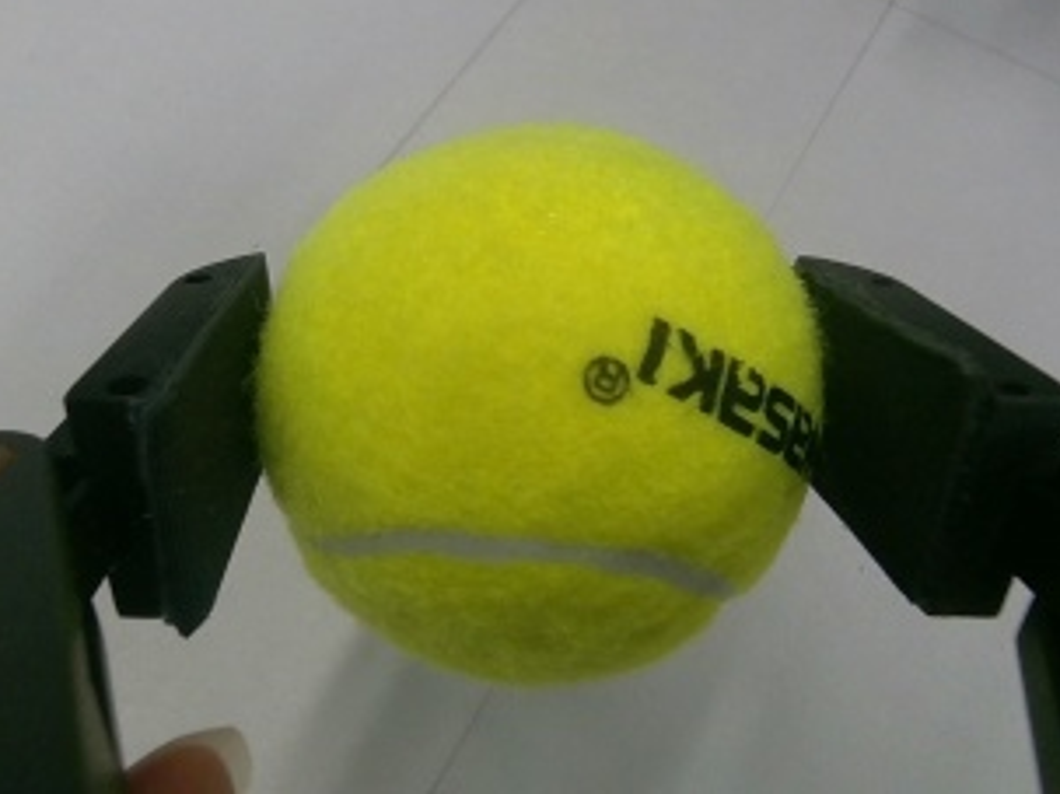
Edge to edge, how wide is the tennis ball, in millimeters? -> 69 millimetres.
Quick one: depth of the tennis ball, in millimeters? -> 78 millimetres.
